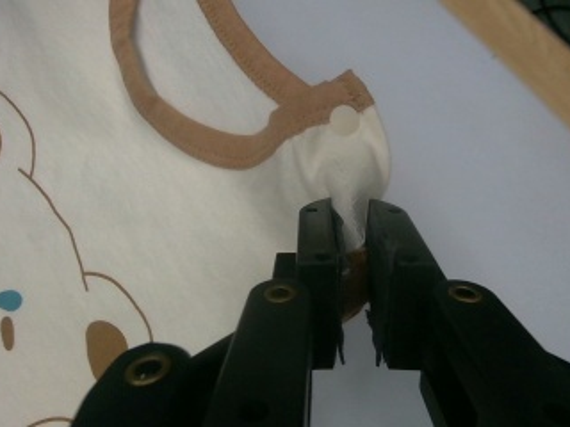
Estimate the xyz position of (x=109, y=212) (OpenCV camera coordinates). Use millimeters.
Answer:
(-86, 0, 197)

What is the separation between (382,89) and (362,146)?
0.607 ft

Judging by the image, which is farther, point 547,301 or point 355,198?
point 547,301

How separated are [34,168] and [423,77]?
251mm

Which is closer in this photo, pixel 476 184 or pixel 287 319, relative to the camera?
pixel 287 319

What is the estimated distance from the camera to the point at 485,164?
24.9cm

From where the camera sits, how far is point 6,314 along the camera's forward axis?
0.19 m

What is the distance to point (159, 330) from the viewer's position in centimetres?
18.5

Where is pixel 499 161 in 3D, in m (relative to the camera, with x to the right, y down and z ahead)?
(0.145, -0.036, 0.251)

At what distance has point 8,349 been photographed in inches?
7.29

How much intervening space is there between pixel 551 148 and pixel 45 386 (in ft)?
1.08

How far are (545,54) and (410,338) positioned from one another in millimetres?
364

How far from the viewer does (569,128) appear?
26.8 cm

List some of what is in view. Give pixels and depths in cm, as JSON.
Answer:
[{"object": "white snap", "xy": [342, 118], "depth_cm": 10.4}]

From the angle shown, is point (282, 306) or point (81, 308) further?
point (81, 308)

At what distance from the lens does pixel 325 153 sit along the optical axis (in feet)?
0.36

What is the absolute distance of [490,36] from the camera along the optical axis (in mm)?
330

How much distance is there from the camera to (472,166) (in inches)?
9.76
